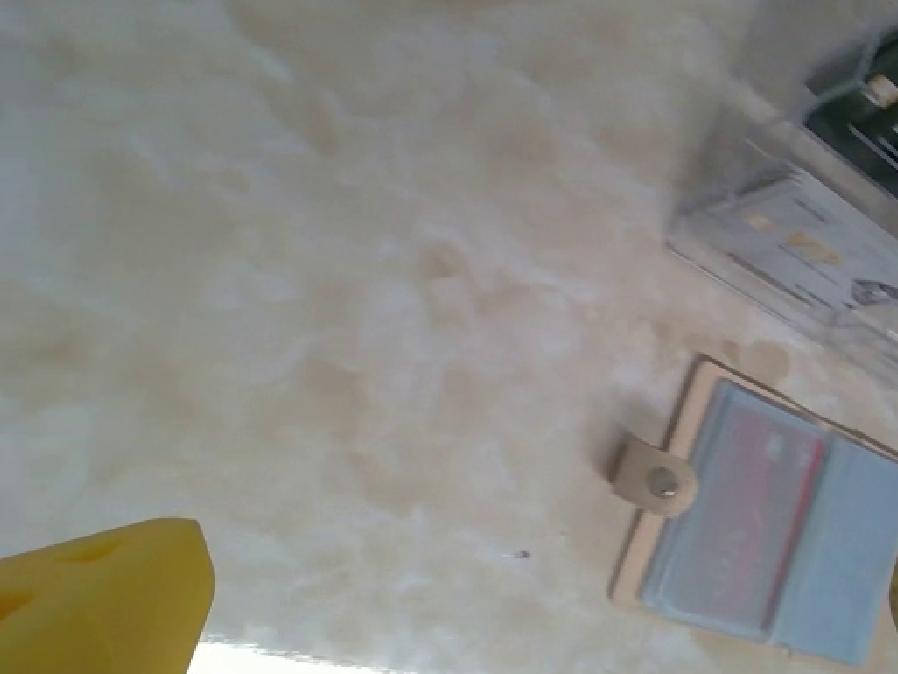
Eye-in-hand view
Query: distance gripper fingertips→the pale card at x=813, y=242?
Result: The pale card at x=813, y=242 is 20.5 cm away.
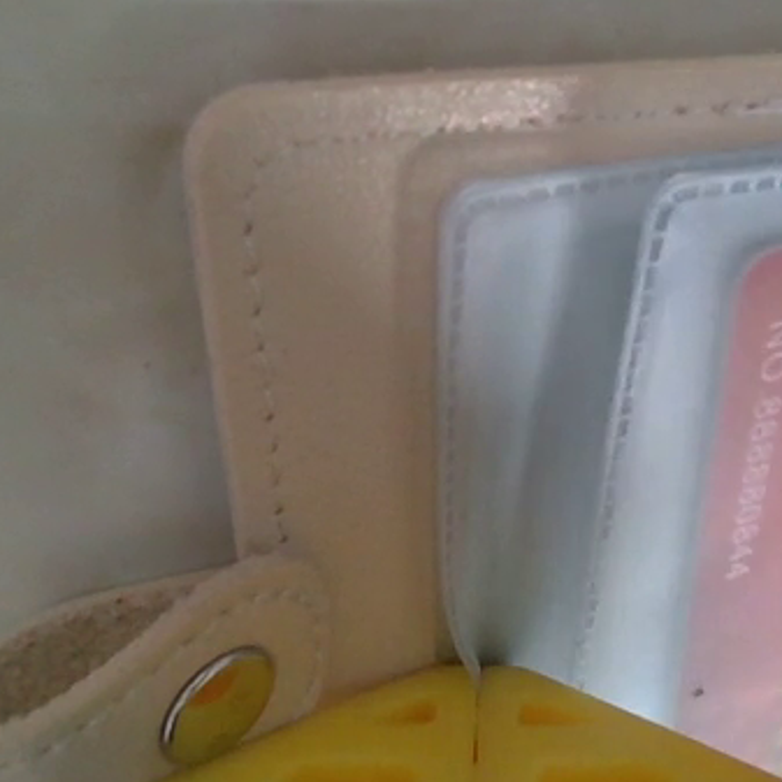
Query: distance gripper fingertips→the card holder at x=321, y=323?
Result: The card holder at x=321, y=323 is 4.9 cm away.
